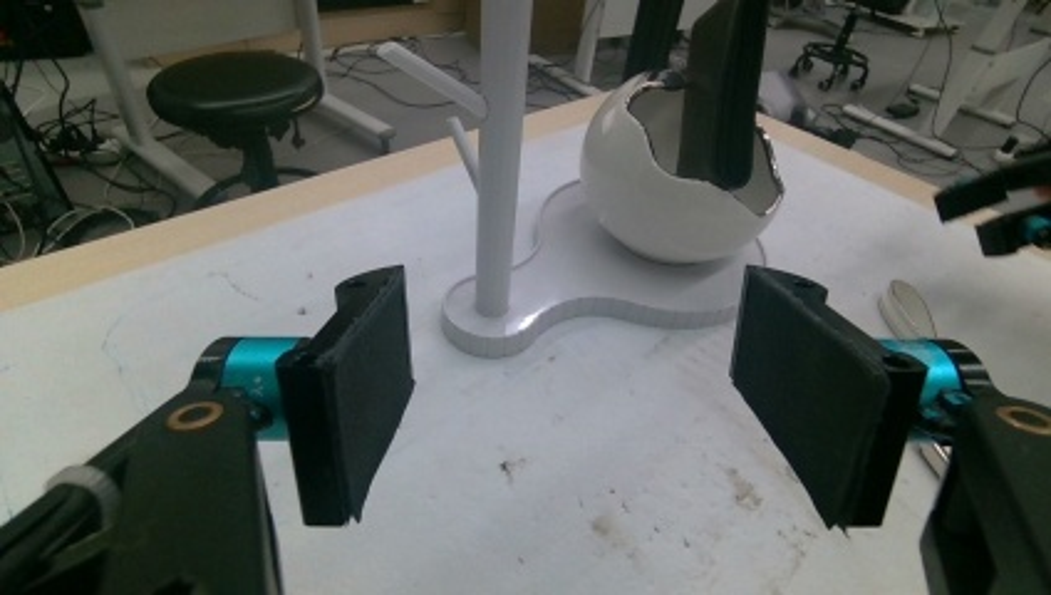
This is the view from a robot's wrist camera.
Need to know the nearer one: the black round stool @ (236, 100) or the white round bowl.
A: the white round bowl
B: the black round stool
A

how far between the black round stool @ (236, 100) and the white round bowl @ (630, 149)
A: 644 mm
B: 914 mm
B

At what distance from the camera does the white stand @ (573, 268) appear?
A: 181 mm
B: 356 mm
B

